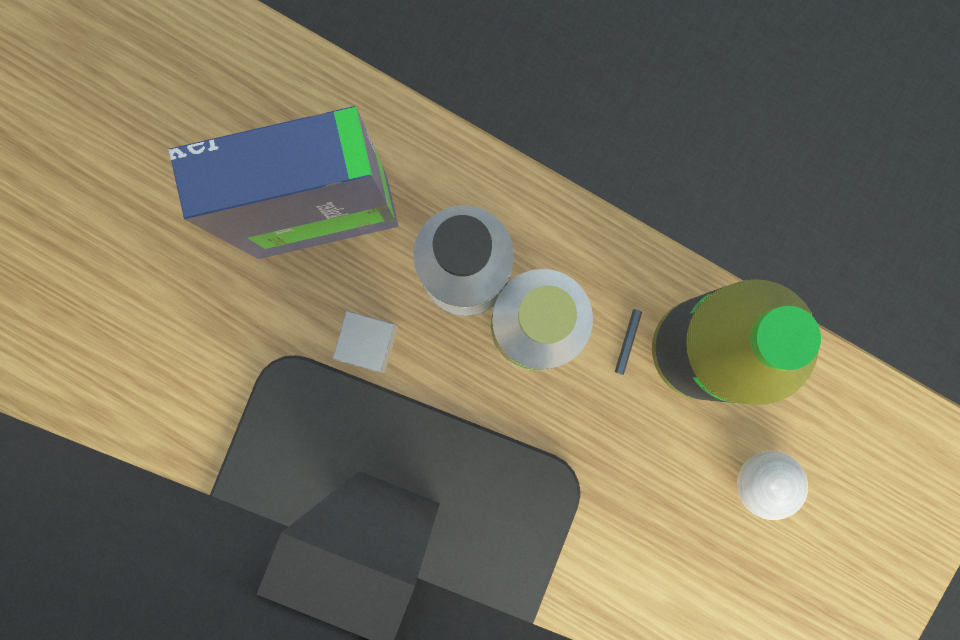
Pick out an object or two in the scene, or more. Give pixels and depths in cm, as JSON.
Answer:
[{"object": "bottle", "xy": [463, 259], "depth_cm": 54.0}]

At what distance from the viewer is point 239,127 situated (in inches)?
27.63

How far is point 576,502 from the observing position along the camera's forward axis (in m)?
0.680

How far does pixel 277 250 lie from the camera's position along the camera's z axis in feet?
2.228

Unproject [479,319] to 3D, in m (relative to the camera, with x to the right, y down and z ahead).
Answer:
(0.000, 0.000, 0.696)

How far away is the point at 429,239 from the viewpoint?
1.870 ft

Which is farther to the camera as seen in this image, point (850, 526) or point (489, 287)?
point (850, 526)

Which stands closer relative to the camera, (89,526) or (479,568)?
(89,526)

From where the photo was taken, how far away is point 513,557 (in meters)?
0.678

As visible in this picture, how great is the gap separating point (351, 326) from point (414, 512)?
0.130 meters

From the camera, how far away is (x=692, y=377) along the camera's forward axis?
591 millimetres

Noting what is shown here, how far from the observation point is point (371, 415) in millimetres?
682

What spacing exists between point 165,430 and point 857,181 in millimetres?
955

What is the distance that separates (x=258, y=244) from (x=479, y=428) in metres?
0.179

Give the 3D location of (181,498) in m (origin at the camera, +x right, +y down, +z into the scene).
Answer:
(-0.147, 0.088, 0.531)

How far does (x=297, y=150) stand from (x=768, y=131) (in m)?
0.938

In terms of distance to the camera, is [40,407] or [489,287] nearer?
[489,287]

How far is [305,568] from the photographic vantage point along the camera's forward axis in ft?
1.345
